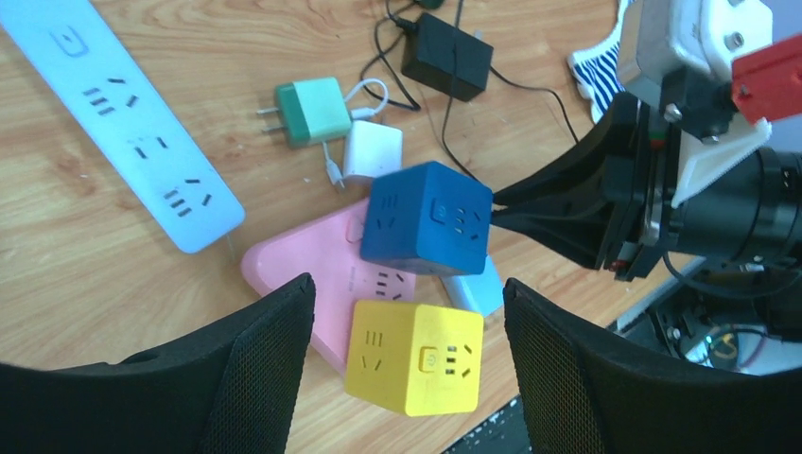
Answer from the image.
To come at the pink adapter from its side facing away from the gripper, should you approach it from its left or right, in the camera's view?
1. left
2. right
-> 1
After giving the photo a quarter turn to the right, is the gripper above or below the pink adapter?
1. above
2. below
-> 2
